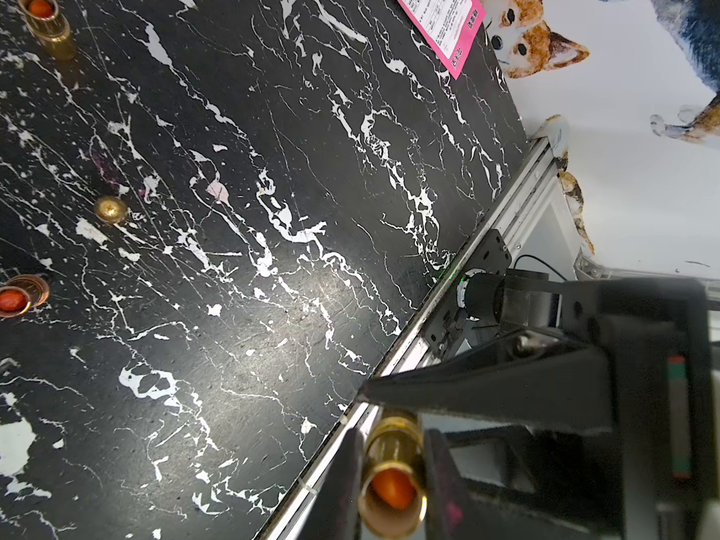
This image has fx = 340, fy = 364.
<question>Is the gold lipstick @ column 392, row 485 at a shallower depth than the spot at column 3, row 106?</question>
<answer>Yes.</answer>
<question>What's farther from the viewpoint: the spot at column 250, row 510 or the spot at column 18, row 490?</question>
<answer>spot at column 250, row 510</answer>
<question>What is the depth value of the spot at column 267, row 471? (in mm) Just the number.</question>
<answer>363</answer>
<question>What's the depth to the spot at column 256, row 498? (in mm) Just the number.</question>
<answer>361</answer>
<question>Next: the spot at column 203, row 224 or the spot at column 513, row 114, which is closer to the camera?</question>
<answer>spot at column 203, row 224</answer>
<question>distance from the spot at column 267, row 471 to the spot at column 256, row 498? (in mm) Just the number.</question>
<answer>25</answer>
